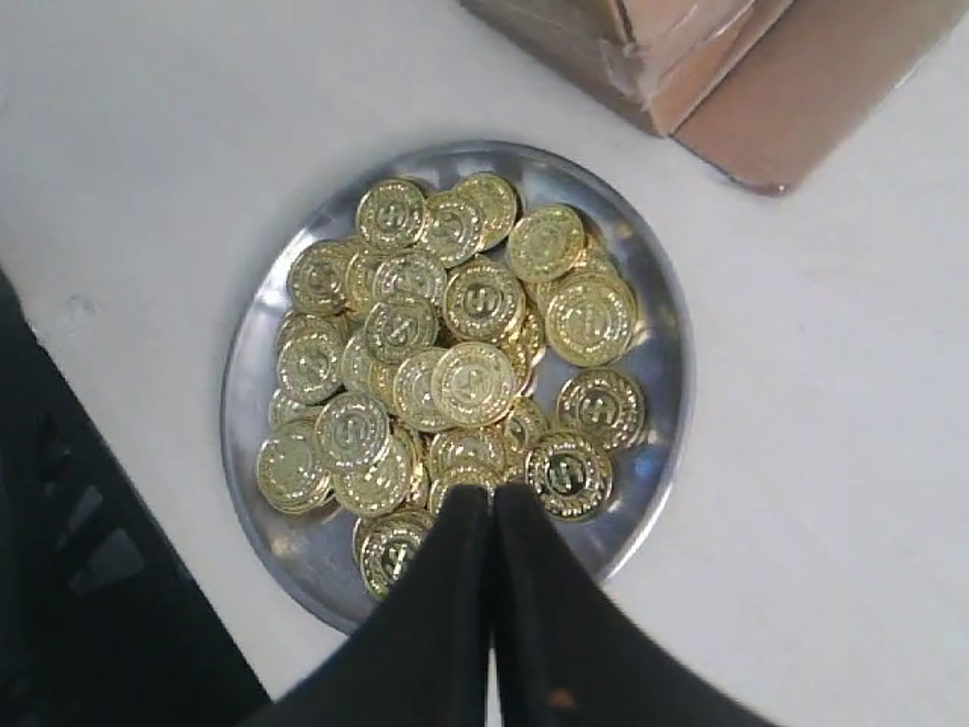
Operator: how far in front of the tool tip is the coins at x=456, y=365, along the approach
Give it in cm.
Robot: 17.5cm forward.
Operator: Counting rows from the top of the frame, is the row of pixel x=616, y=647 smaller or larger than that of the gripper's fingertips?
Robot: The row number is larger for pixel x=616, y=647.
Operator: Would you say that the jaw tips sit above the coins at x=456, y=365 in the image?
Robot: No.
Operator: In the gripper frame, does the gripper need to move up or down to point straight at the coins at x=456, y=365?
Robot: Shift down.
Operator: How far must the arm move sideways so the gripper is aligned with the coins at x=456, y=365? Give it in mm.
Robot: It's 10mm to the left.
